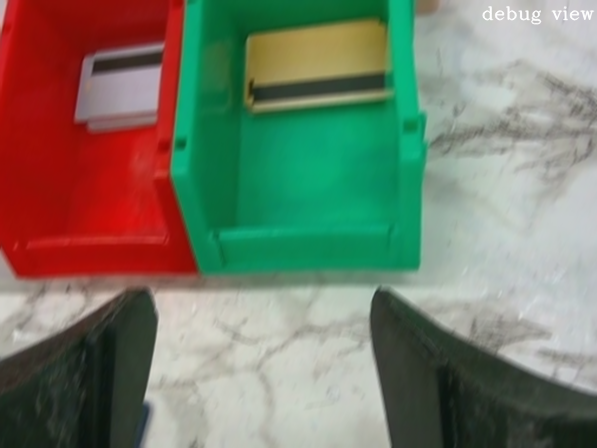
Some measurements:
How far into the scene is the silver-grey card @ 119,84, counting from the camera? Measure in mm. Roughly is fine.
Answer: 353 mm
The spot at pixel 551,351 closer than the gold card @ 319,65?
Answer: Yes
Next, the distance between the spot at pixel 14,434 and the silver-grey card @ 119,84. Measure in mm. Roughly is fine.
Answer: 322 mm
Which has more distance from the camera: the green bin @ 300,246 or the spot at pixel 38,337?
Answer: The spot at pixel 38,337
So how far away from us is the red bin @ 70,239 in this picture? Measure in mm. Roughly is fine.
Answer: 291 mm
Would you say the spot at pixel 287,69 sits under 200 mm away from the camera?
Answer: No
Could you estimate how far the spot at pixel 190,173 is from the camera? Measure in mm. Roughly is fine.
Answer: 251 mm
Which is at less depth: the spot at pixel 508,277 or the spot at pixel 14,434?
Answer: The spot at pixel 14,434
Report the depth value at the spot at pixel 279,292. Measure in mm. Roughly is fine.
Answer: 306 mm
